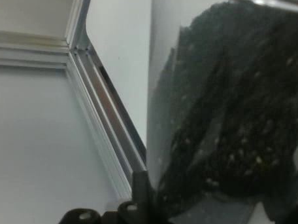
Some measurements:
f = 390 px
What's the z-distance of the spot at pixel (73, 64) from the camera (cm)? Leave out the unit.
91.6

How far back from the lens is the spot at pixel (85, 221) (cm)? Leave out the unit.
12.4

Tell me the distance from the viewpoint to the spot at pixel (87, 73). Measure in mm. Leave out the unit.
897

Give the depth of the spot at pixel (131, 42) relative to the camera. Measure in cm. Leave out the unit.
59.8

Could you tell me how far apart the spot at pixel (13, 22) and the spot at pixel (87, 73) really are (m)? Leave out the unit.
0.293

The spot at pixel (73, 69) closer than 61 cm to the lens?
no

